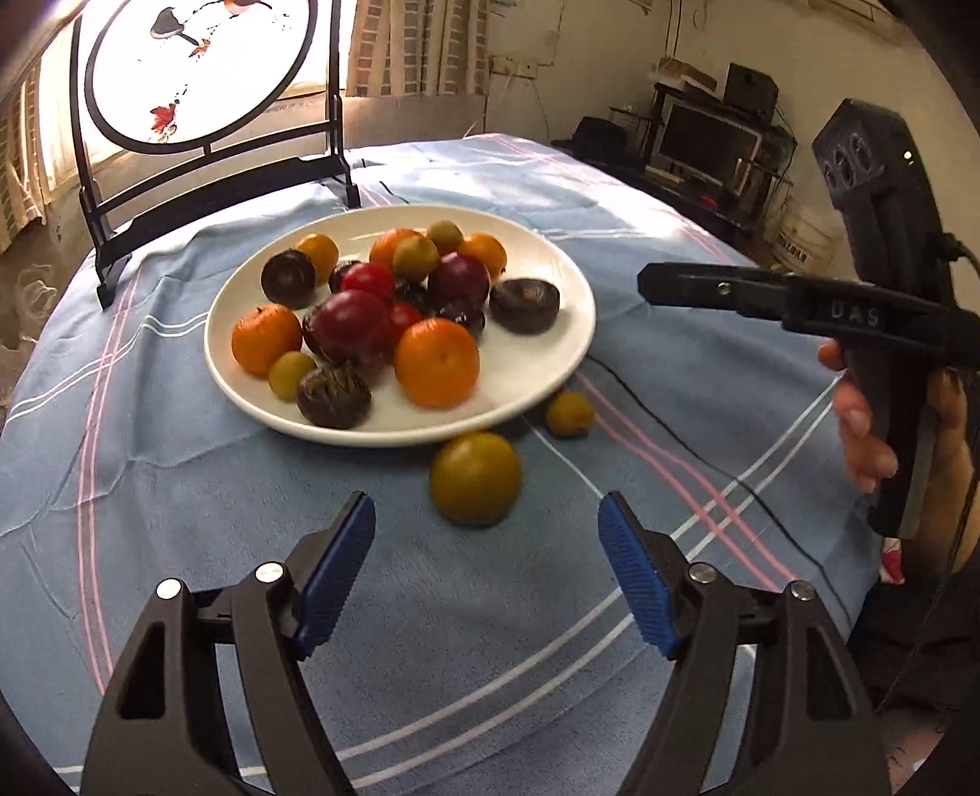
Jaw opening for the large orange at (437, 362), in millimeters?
43 mm
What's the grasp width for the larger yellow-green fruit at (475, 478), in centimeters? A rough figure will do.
4 cm
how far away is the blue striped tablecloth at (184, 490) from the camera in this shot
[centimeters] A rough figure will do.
15 cm
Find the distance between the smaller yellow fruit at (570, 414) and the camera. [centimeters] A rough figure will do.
19 cm
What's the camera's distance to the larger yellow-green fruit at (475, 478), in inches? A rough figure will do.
6 in
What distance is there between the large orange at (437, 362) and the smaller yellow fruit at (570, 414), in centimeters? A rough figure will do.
7 cm
